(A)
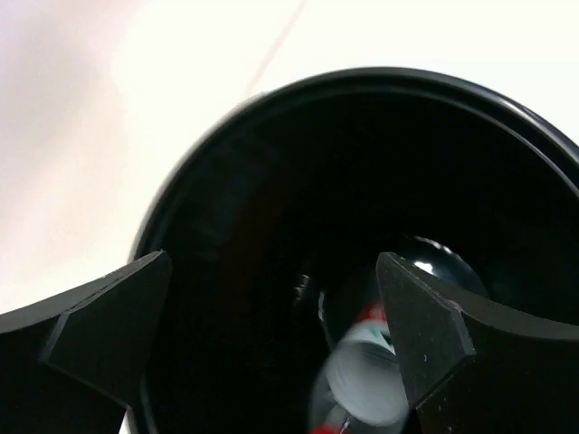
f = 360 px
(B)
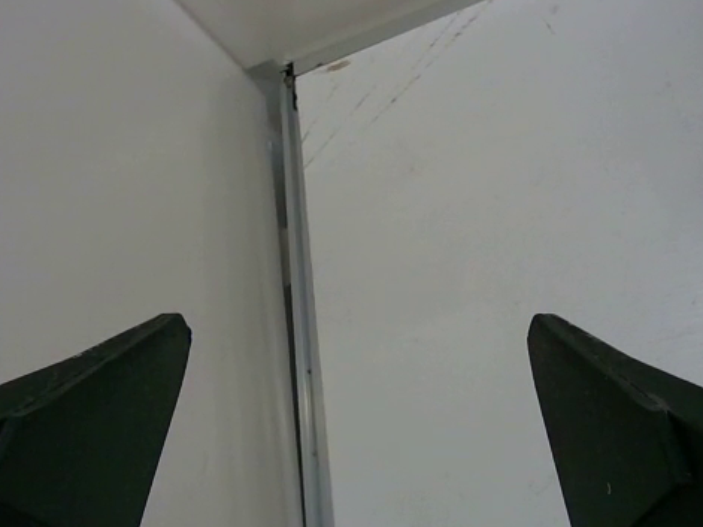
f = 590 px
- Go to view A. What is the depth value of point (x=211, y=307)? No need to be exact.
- Its depth is about 10 inches.
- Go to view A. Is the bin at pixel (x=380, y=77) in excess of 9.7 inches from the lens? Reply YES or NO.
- NO
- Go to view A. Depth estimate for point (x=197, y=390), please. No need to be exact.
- Somewhere near 9 inches.
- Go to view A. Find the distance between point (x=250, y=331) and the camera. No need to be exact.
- Around 10 inches.
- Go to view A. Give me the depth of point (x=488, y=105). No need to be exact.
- Close to 6 inches.
